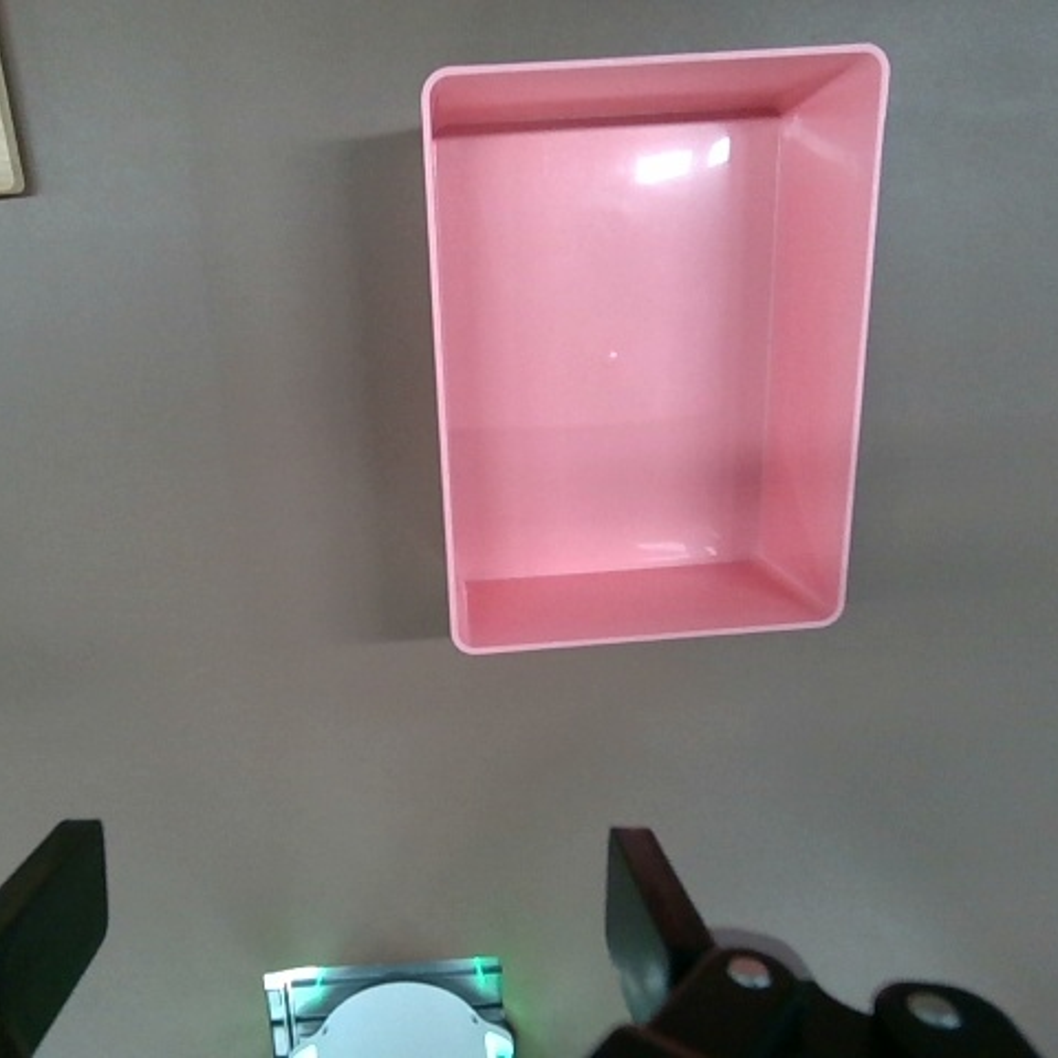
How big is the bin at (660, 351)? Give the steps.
Actual span ≈ 32.4 cm
Edges: (653, 58), (685, 637)
Apparent span = √((685 - 653)² + (637 - 58)²) = 580 px
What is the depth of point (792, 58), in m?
0.438
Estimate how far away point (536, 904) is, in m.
0.694
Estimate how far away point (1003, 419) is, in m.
0.594
